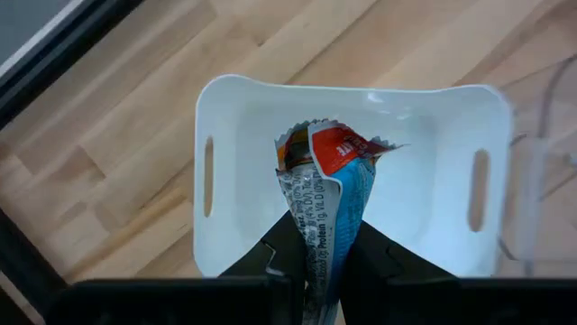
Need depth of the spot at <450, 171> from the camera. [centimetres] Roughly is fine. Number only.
25

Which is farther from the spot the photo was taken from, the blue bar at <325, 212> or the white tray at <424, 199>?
white tray

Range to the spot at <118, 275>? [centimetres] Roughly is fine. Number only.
29

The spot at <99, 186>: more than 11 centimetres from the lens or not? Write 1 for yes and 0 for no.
1

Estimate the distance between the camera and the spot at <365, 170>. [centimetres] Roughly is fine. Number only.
7

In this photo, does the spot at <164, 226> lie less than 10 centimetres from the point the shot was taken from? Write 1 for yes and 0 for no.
0

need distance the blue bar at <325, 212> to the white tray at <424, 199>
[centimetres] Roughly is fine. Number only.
22

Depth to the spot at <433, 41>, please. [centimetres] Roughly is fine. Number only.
25

